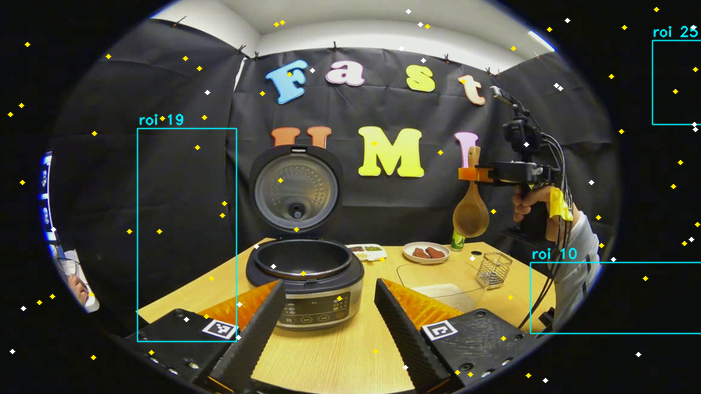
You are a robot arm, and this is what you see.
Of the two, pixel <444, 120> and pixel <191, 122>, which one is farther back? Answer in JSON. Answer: {"answer": "pixel <444, 120>"}
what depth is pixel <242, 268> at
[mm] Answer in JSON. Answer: {"answer_mm": 503}
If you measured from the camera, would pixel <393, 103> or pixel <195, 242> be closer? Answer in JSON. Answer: {"answer": "pixel <195, 242>"}
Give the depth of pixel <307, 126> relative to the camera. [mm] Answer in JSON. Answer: {"answer_mm": 940}
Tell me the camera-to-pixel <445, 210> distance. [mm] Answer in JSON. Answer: {"answer_mm": 937}
